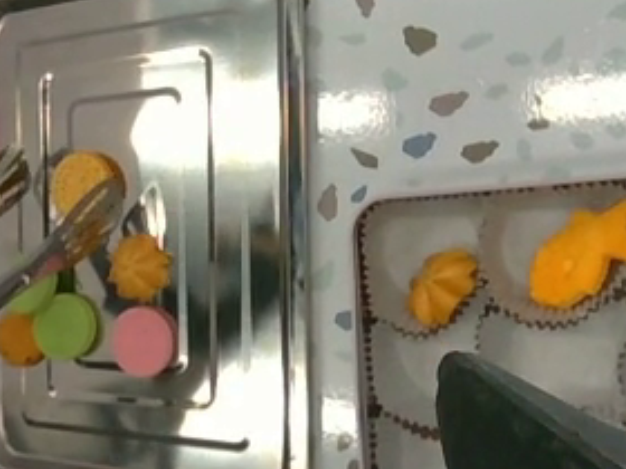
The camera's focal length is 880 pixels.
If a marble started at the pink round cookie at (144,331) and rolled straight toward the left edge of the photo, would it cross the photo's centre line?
No.
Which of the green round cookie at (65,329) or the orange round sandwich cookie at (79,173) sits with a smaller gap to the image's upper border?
The orange round sandwich cookie.
